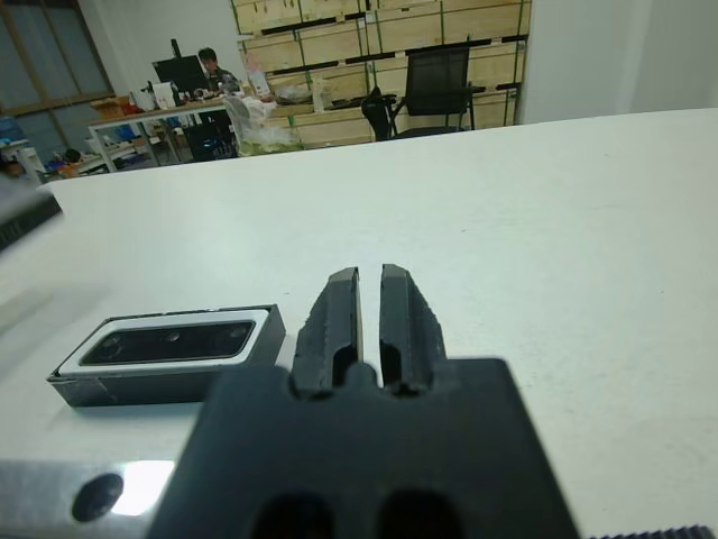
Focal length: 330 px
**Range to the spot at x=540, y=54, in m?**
About 2.09 m.

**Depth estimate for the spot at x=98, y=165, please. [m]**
About 3.66 m.

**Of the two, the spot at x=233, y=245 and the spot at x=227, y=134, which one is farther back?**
The spot at x=227, y=134.

